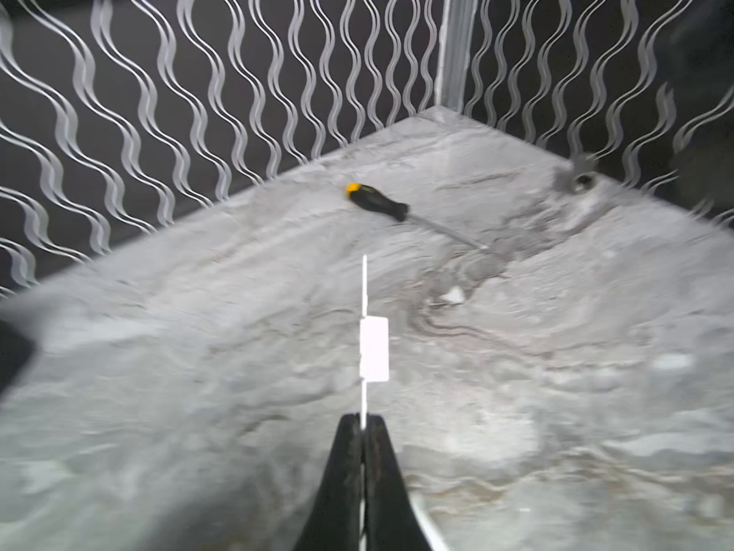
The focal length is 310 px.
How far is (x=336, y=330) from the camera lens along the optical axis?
0.963 feet

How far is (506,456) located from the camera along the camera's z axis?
0.728 ft

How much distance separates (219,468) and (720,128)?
1.950 feet

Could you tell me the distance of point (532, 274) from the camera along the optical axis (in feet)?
1.043

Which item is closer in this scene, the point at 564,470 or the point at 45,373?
the point at 564,470

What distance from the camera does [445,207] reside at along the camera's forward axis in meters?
0.394

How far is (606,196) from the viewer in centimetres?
38.6

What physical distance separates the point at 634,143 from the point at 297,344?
500 millimetres

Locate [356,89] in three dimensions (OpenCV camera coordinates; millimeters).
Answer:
(-18, -294, 505)

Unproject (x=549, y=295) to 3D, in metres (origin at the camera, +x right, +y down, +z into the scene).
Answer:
(0.177, 0.018, 0.301)

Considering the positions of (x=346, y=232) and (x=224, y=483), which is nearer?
(x=224, y=483)

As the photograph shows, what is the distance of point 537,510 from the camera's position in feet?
0.665

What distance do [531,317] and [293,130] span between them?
413 millimetres

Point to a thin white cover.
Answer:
(374, 350)

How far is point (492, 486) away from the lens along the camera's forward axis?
0.695ft

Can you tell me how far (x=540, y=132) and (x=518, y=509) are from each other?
0.516m

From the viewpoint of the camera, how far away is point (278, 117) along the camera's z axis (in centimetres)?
45.3

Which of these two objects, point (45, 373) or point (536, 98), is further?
point (536, 98)
